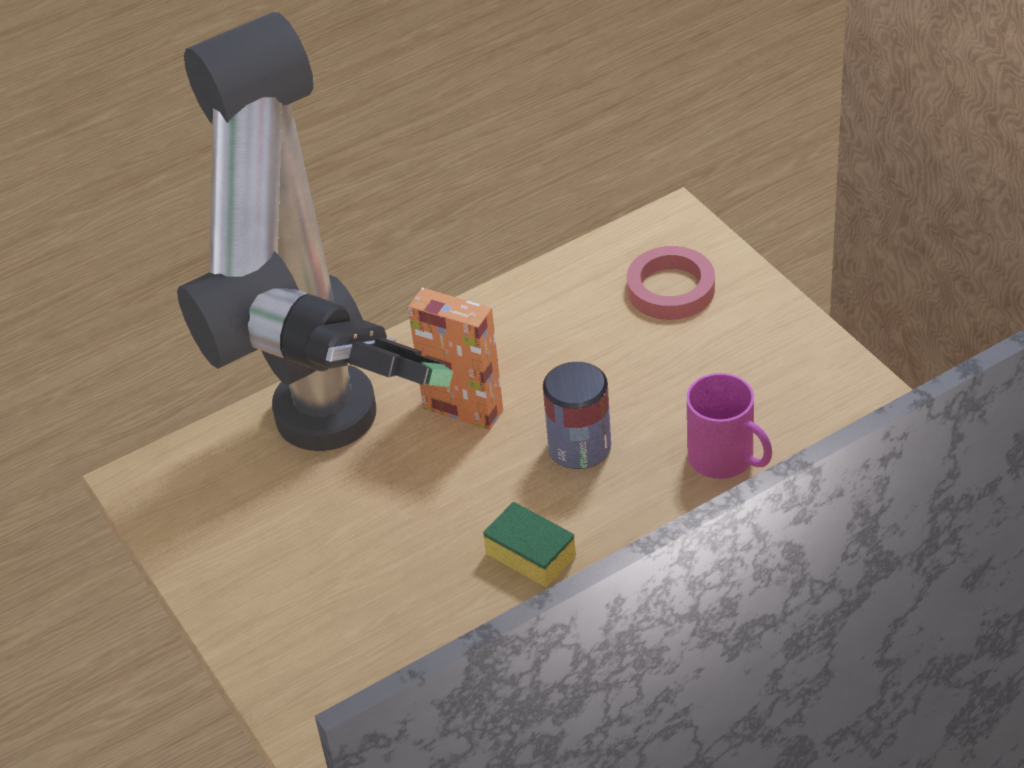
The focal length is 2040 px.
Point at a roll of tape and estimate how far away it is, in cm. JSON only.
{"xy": [670, 303], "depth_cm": 250.4}
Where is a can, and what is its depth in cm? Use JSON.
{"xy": [577, 414], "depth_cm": 228.6}
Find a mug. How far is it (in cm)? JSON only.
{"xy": [723, 427], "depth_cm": 226.9}
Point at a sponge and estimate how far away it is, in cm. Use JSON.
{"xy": [529, 544], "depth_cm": 223.3}
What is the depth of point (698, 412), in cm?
234.4
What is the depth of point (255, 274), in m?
2.071
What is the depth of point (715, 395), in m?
2.337
